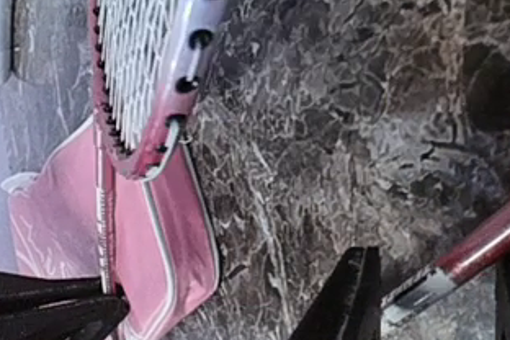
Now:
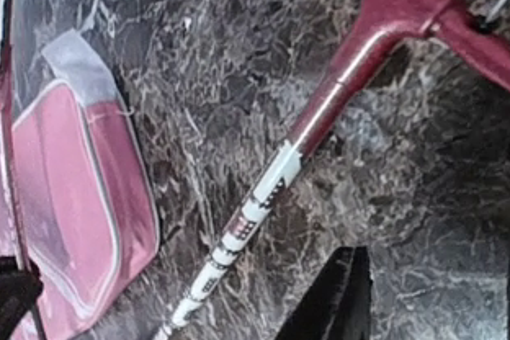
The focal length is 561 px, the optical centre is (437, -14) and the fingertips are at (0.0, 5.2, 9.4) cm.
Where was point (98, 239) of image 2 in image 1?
[152, 273]
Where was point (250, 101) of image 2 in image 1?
[333, 138]
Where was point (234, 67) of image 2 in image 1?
[313, 100]
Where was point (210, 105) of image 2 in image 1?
[282, 140]
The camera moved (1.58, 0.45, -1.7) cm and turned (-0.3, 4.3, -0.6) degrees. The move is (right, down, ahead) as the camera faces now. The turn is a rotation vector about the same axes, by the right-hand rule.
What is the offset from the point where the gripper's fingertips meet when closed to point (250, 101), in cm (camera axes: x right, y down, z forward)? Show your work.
Match in image 1: (333, 138)
Lens distortion: too large to triangulate
Depth ≈ 14.3 cm
Right of the camera ≈ -5.0 cm
Down from the camera ≈ 3.1 cm
From the fingertips = (right, down, depth) − fingertips = (-5.0, 3.1, 14.3) − (0.0, 5.2, 9.4) = (-5.0, -2.1, 4.9) cm
Would closing now pinch that exact spot? no
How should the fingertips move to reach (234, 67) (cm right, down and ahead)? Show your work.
Match in image 1: (313, 100)
Lens distortion: too large to triangulate
Depth ≈ 14.7 cm
Right of the camera ≈ -5.6 cm
Down from the camera ≈ 2.3 cm
From the fingertips = (right, down, depth) − fingertips = (-5.6, 2.3, 14.7) − (0.0, 5.2, 9.4) = (-5.6, -2.9, 5.3) cm
Would closing now pinch that exact spot? no
